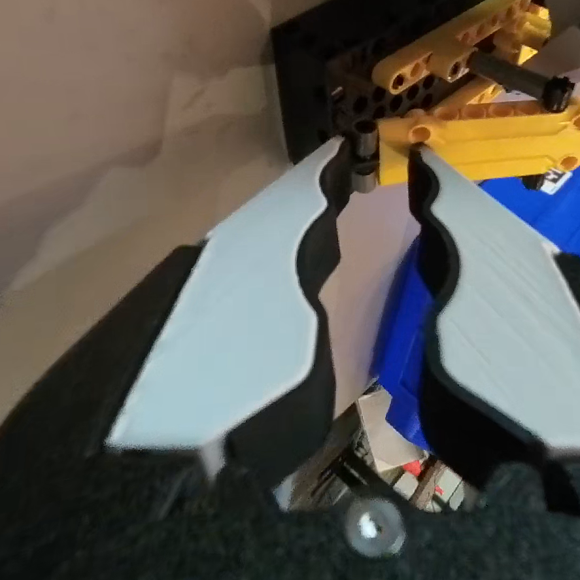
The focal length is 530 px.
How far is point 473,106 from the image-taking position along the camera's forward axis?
0.141 meters

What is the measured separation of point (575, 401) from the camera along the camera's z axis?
6.6cm

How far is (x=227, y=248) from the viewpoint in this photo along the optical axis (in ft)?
0.324

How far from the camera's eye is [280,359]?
0.078m

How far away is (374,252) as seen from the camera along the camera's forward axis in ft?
0.986

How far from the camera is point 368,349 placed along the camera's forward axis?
411 millimetres

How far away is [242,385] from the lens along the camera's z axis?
0.076 m

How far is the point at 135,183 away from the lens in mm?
147

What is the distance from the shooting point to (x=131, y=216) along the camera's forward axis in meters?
0.155
